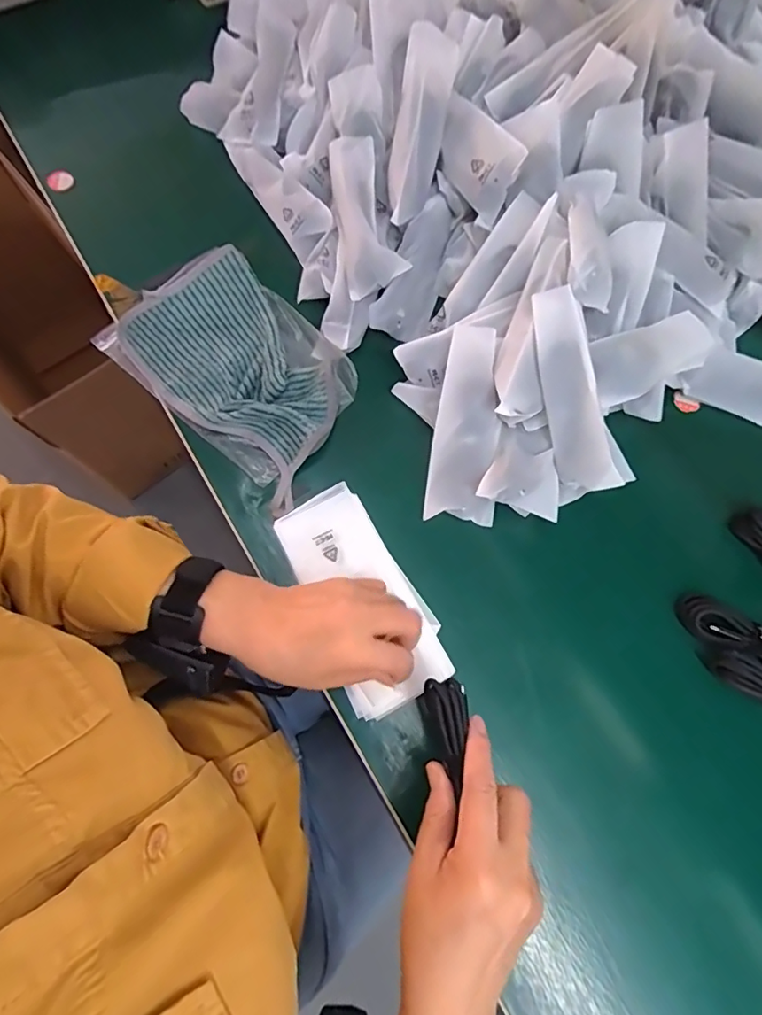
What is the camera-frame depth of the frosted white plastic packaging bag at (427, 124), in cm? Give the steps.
Edge pixels: (434, 25), (403, 225)
Real size parallel to the image plane ≈ 18.2 cm
Size in the image = √((434 − 403)² + (225 − 25)²) = 202 px
Focal length ≈ 510 px
Depth = focal length × real size ÷ size in the image = 510 × 18.2 ÷ 202 = 46.0 cm
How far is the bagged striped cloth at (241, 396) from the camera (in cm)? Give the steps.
Edge pixels: (106, 328), (294, 506)
Real size parallel to the image plane ≈ 22.6 cm
Size in the image = √((294 − 106)² + (506 − 328)²) = 259 px
Depth = focal length × real size ÷ size in the image = 510 × 22.6 ÷ 259 = 44.5 cm
